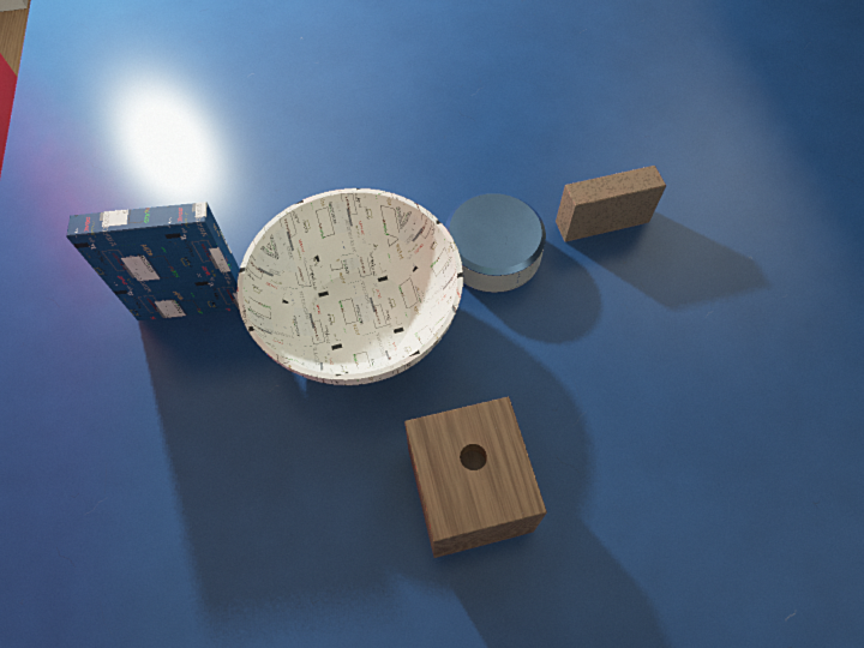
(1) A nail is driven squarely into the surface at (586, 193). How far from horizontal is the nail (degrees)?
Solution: 90
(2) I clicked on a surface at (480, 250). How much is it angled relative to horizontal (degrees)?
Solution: 0
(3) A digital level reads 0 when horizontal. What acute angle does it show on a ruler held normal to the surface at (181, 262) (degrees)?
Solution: 0
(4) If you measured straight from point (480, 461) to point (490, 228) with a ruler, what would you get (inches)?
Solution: 8
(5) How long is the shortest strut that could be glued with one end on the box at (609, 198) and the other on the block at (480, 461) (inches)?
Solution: 7
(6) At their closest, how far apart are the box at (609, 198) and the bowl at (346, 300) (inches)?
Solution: 4
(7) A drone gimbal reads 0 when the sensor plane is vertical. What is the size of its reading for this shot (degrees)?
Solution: 62
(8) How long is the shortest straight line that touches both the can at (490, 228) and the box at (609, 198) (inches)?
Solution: 1
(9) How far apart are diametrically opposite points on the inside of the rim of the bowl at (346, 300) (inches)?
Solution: 6
